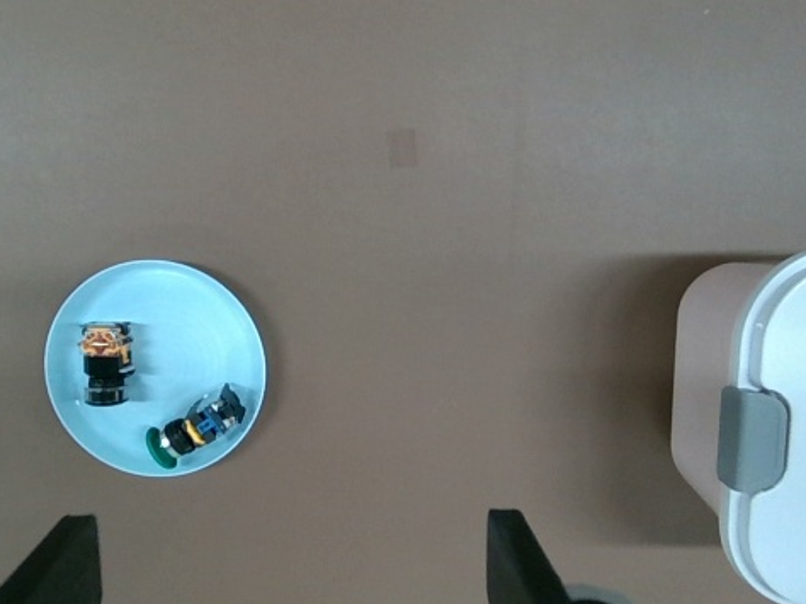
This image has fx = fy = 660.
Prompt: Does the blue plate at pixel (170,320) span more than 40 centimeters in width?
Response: no

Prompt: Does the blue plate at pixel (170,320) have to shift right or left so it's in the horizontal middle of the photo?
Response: right

